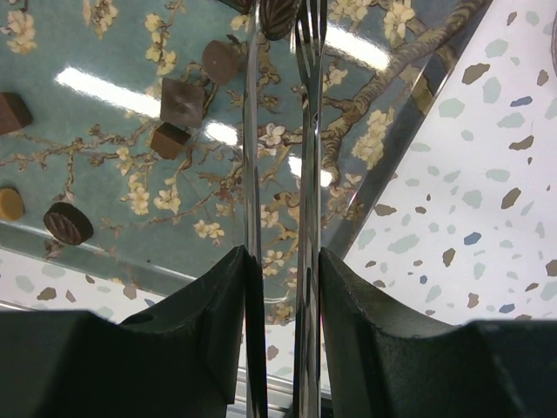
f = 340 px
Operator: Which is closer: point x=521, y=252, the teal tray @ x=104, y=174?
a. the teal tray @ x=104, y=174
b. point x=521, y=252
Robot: a.
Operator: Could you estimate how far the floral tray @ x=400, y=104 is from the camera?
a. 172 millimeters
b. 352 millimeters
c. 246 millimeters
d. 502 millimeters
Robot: c.
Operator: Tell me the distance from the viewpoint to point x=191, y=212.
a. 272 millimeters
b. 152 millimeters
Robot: a.
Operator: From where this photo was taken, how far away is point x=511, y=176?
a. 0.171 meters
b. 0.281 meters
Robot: b.
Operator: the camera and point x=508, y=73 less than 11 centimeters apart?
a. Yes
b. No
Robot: b.
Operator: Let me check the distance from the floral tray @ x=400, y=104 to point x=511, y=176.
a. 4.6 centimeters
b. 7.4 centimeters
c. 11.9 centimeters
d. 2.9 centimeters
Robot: c.
